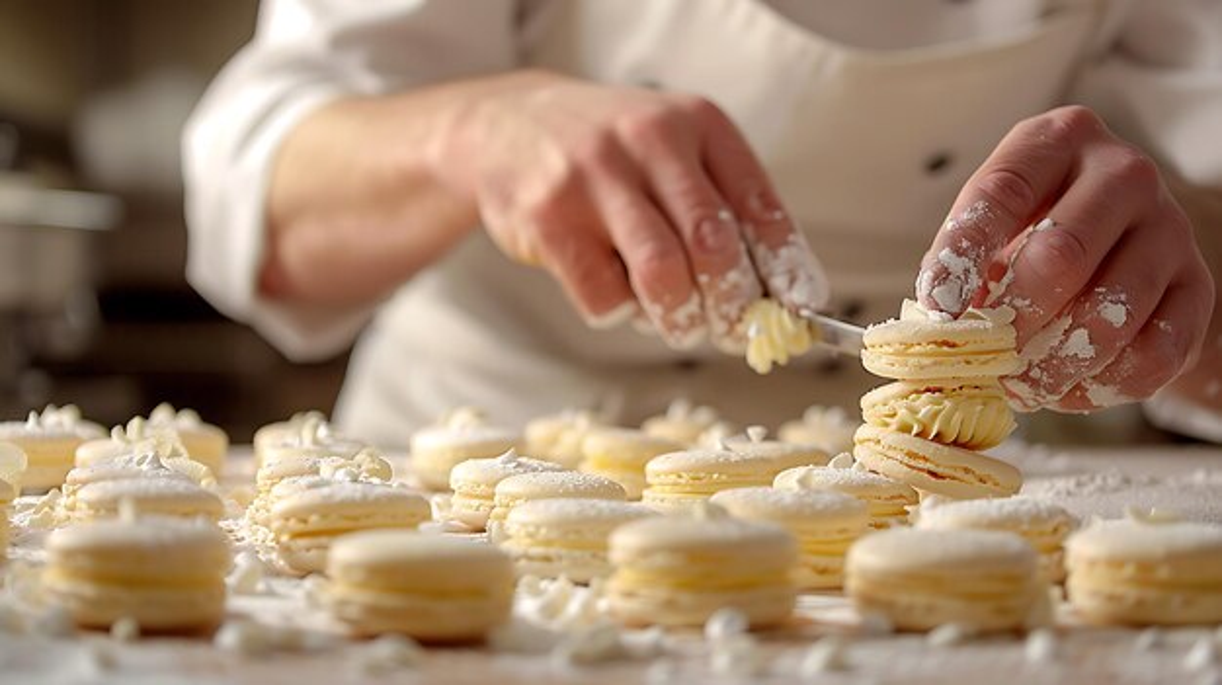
Quick one: the sandwich cookie @ column 945, row 578 or the macaron shell @ column 936, row 465, which is farther out from the camera?
The macaron shell
Okay, and how long is the macaron shell @ column 936, row 465? Roughly is fine. Write numbers in words.
Five centimetres
Actual length of the sandwich cookie @ column 945, row 578, please. Roughly is fine. Write numbers in words.
Five centimetres
How long is the macaron @ column 418, row 586 from one end to the other? Roughly is fine. Write numbers in words.
Four centimetres
Determine the physical width of the stacked macaron @ column 939, row 401. Roughly is fine. Write numbers in words.
Four centimetres
